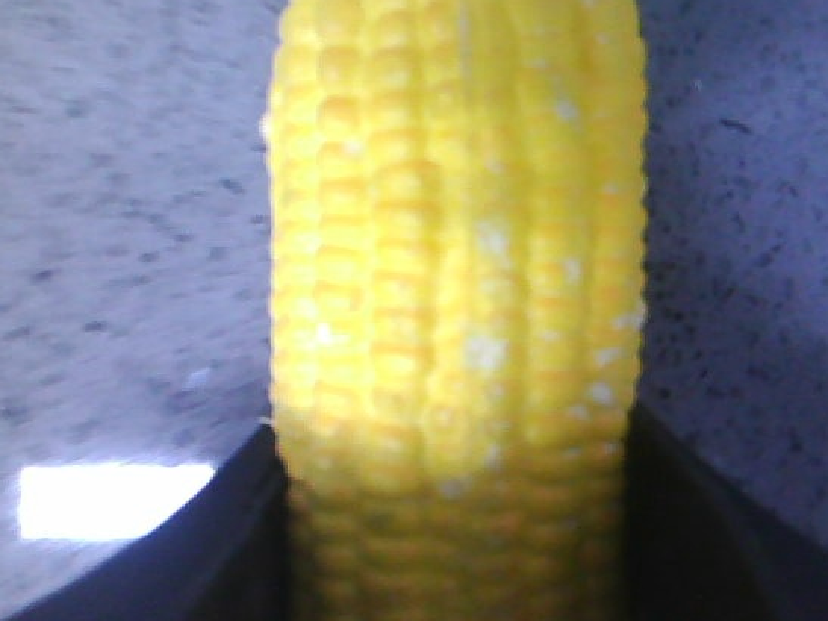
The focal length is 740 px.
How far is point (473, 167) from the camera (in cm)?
7.9
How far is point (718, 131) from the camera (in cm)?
14.3
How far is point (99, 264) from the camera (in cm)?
14.4
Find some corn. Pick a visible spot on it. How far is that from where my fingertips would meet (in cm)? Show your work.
Where the fingertips would meet: at (462, 449), depth: about 11.7 cm
Corn: at (456, 118), depth: about 8.0 cm
Ahead = object depth - fingertip depth = 8.0 - 11.7 = -3.7 cm
Right of the fingertips: about -0.2 cm
Down from the fingertips: about -4.5 cm
Straight-line distance = sqrt(ahead^2 + right^2 + down^2) = sqrt((-3.7)^2 + (-0.2)^2 + (-4.5)^2) = 5.8 cm
